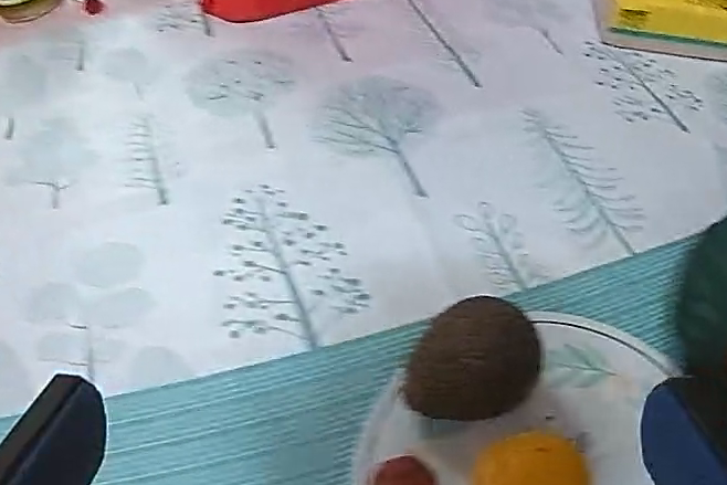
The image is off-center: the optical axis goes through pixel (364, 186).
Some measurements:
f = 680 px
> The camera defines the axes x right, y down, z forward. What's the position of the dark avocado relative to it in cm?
4.9, 7.5, 30.2
